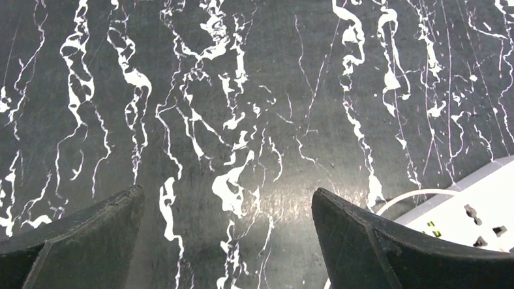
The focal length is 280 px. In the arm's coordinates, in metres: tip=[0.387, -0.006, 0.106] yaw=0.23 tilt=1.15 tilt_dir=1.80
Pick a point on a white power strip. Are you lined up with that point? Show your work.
White power strip: pixel (477, 211)
Spot straight below the gripper: (229, 210)
Gap right in the image ≈ 0.185 m
Gap up in the image ≈ -0.004 m
Image right, in the arm's axes = (cos(yaw), sin(yaw)) = (cos(0.23), sin(0.23)) = (0.974, 0.228)
Image up, in the arm's axes = (-sin(yaw), cos(yaw)) = (-0.228, 0.974)
Move = gap right × image right + gap up × image up = 0.185 × (0.974, 0.228) + (-0.004) × (-0.228, 0.974) = (0.181, 0.038) m
Goal = tip + move = (0.387, -0.006) + (0.181, 0.038) = (0.568, 0.032) m
Distance to move = √(0.181² + 0.038²) = 0.185 m
Lined up (within 0.02 m)? 0.185 ≥ 0.02, so no
